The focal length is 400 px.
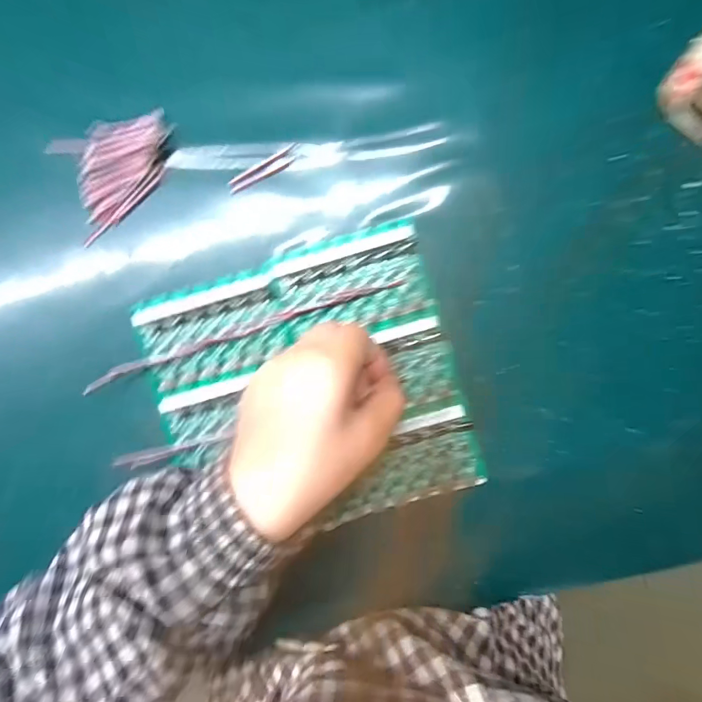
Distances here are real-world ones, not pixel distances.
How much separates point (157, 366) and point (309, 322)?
11.1 centimetres

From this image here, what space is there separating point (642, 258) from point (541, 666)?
313 millimetres

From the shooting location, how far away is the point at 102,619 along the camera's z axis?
202 millimetres

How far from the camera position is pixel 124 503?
206 millimetres

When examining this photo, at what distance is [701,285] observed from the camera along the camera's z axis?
0.889 feet

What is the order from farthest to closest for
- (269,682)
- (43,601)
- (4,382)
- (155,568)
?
(4,382), (269,682), (43,601), (155,568)

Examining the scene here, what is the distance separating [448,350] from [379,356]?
0.05 m

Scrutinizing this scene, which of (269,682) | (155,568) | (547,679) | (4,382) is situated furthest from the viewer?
(4,382)

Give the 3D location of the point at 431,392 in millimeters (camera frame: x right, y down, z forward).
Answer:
(56, 29, 276)

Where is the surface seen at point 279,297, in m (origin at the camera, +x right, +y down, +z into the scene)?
(-0.050, -0.037, 0.277)

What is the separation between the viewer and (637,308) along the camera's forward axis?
274 millimetres

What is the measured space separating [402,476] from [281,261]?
0.561 feet

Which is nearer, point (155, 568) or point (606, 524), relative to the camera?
point (155, 568)

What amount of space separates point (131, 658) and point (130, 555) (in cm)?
6.1

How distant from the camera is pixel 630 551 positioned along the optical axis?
0.28 metres

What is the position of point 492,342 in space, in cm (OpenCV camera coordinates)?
(9.8, -0.6, 27.6)

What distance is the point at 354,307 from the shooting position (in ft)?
0.91

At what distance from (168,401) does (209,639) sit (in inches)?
5.70

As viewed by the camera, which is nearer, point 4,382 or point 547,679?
point 547,679

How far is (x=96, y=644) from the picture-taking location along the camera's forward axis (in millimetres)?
200

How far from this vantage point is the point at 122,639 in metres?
0.20

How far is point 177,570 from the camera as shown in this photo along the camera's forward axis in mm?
191

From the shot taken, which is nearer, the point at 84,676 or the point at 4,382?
the point at 84,676
